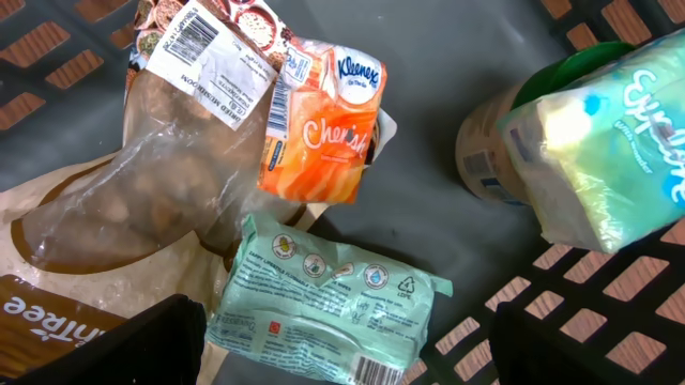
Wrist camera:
- How much further along its pointing direction must the tool tip go to reach the level of the orange tissue pack at <322, 128>?
- 3.3 inches
- Question for the scene: gripper goes 1 inch ahead in its facing direction — is the green packet at <322, 305> still beyond it? (Y/N)
- Y
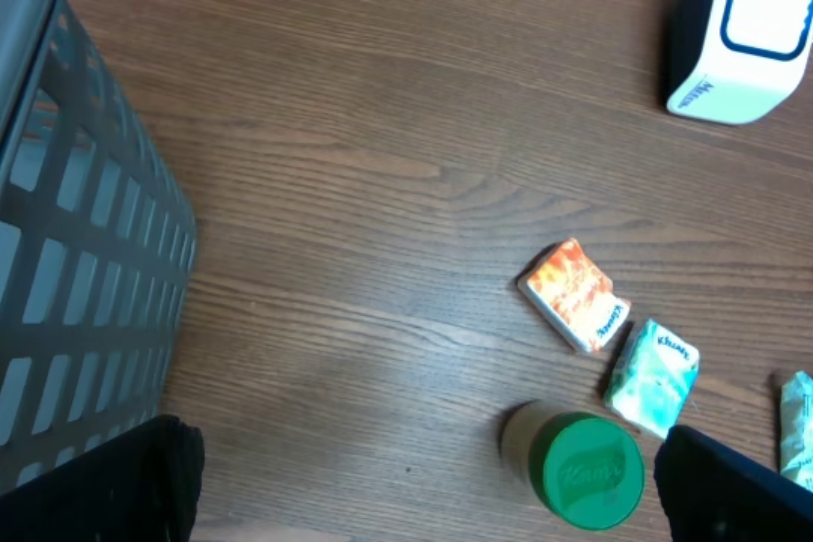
- How much further along its pointing direction must the tool tip go to reach the level of the basket at <30, 271>?
- 2.1 inches
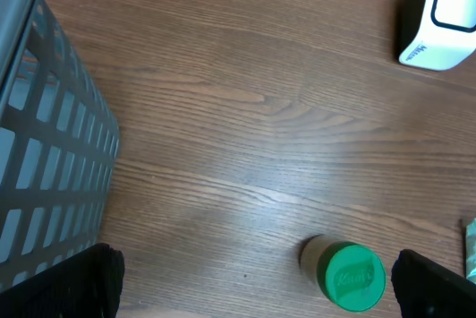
- How much further along its pointing direction must the tool tip go to reach the level of the grey grid basket at <29, 176>?
- 2.3 inches
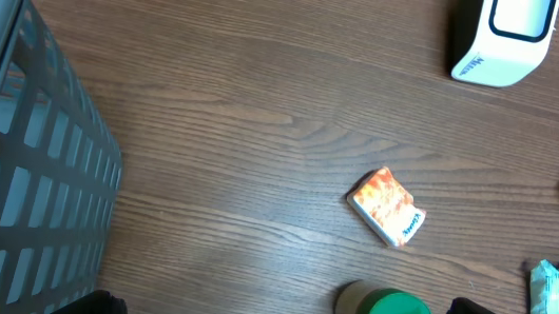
- How much further along its pointing direction must the tool tip go to reach the level of the grey slatted basket at <5, 180>?
- 2.1 inches
